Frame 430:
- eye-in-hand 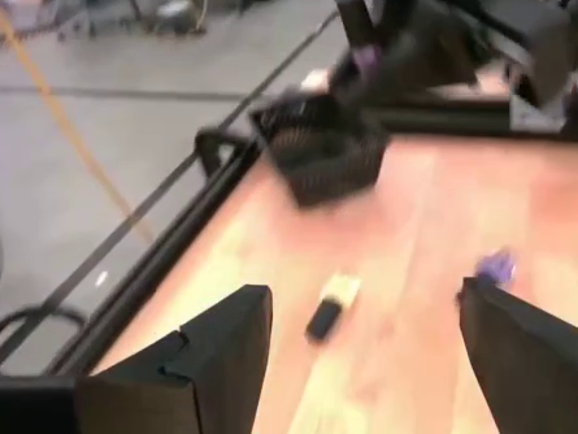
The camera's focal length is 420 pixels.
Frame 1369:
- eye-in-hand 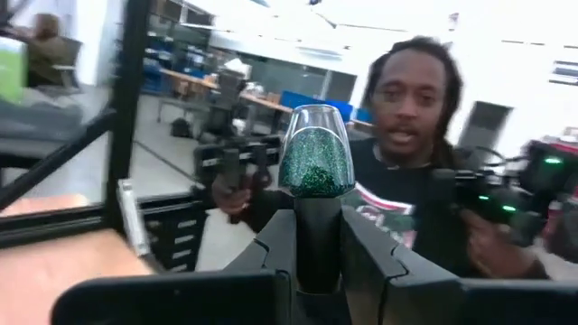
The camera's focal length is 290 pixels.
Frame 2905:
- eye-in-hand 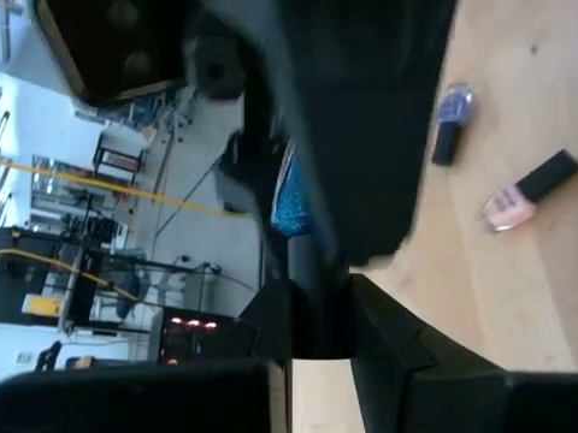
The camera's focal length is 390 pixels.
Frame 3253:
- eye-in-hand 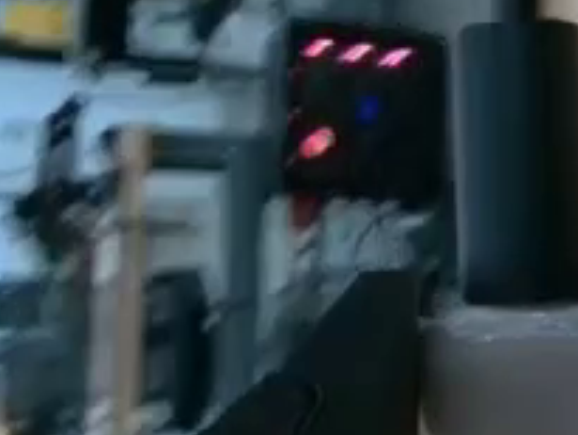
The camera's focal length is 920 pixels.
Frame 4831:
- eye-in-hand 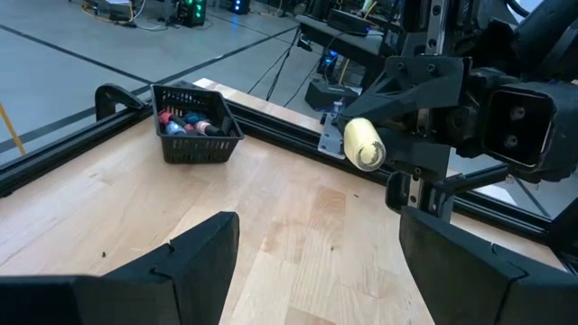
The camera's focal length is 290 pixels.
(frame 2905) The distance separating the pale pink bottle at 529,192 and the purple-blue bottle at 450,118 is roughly 8.9 centimeters.
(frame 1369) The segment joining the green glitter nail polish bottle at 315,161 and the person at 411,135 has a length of 61.2 centimeters.
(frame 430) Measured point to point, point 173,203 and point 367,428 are 181.2 centimeters apart.
